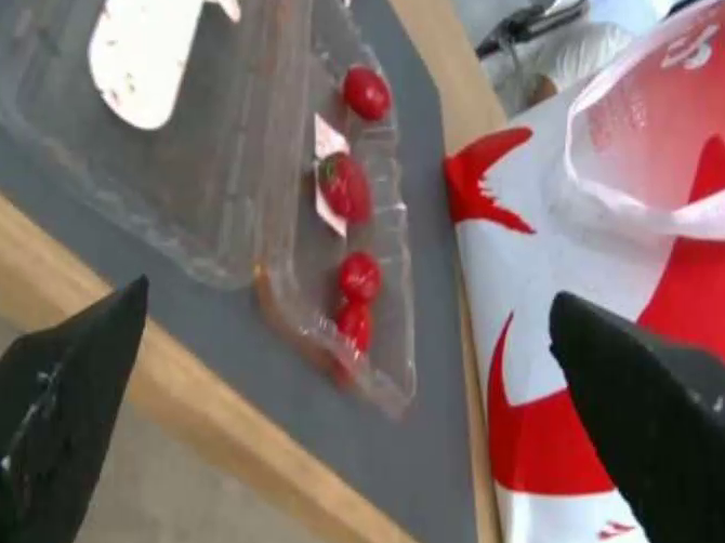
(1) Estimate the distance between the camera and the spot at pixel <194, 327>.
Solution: 192mm.
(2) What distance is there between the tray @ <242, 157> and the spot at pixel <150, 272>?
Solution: 73mm.
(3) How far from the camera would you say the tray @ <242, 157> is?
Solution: 240mm.
